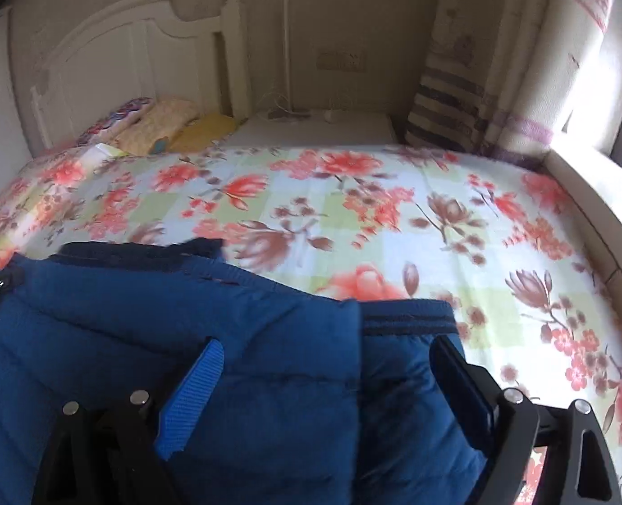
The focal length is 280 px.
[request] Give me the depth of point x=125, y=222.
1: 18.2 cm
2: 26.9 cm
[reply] 2
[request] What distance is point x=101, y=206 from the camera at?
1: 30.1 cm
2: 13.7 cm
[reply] 1
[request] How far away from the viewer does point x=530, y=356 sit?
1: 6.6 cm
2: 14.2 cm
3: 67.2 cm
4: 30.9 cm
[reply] 2
